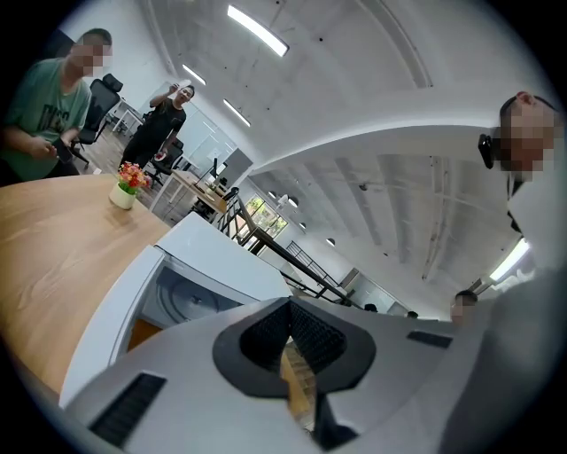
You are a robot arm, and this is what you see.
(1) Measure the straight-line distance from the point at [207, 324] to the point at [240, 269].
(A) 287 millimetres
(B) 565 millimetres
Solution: A
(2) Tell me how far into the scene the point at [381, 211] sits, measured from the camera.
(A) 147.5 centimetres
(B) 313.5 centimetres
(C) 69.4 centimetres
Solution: B
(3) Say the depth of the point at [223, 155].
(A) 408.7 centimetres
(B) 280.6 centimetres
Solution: A
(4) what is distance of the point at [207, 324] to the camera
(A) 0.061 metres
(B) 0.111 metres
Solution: A
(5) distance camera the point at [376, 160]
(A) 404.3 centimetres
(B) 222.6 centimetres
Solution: B
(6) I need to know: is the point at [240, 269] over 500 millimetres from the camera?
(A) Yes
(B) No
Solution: B
